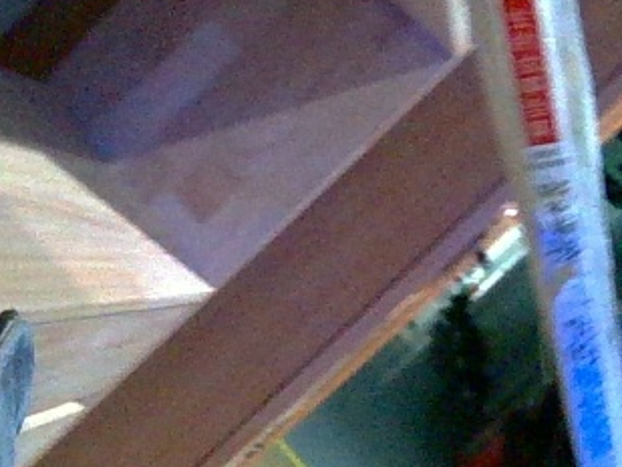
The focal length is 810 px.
Question: What's the straight distance from point (395, 113) over to point (329, 139) in cm? No need to be exact.
Answer: 7

Question: Estimate depth: point (359, 63). Report lengths in cm. No need to be exact.
Answer: 76

Question: Check if point (23, 409) is closer to camera than point (329, 139).
Answer: Yes.

Question: how far is point (23, 409) from point (359, 63) in real life
Report lengths in cm. No need to be exact.
Answer: 69

Question: how far is point (323, 145) from point (238, 252) in real life
Report lengths in cm. No need to be exact.
Answer: 13

Question: Point (238, 252) — depth in cm? No need to be exact.
Answer: 78

Question: Quick one: depth of point (256, 121) in cm? No need to be exact.
Answer: 78

